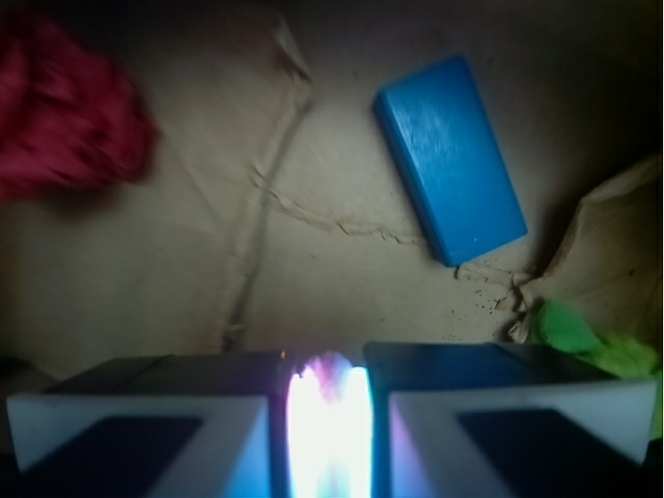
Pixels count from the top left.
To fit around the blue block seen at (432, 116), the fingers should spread 3 cm.
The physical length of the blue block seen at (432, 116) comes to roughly 6 cm.
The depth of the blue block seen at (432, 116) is 10 cm.
